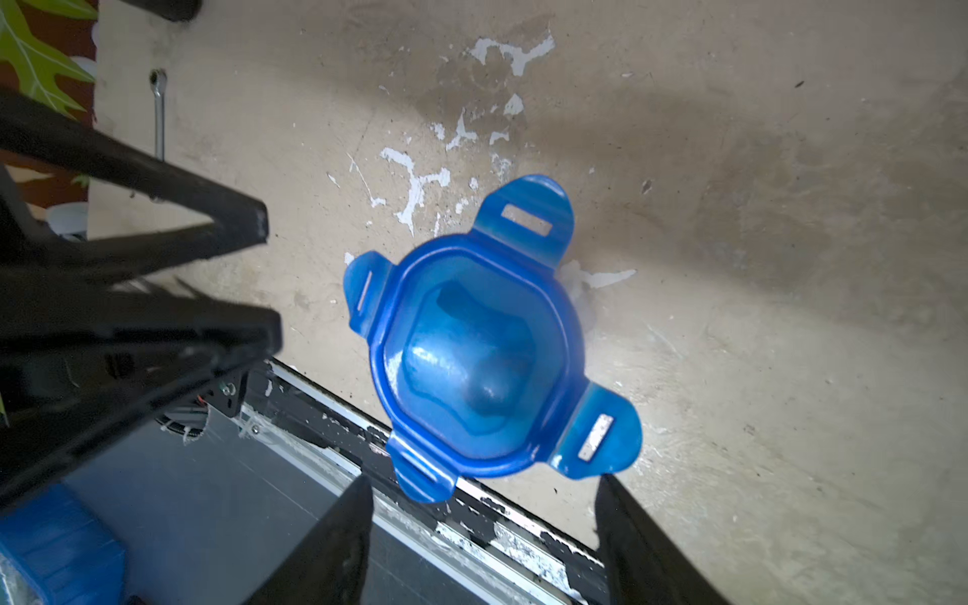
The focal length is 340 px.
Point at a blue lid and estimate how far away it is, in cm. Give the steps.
Pixel: (465, 318)
Opposite edges: (375, 386), (578, 321)
Span in the image = √((578 - 375)² + (386 - 321)²) = 213 px
True span ≈ 8.3 cm
Distance from the camera = focal length × true span / span in the image = 340 × 8.3 / 213 = 13.2 cm
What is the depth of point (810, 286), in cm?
20.4
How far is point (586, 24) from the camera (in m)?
0.23
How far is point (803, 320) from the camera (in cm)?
20.7
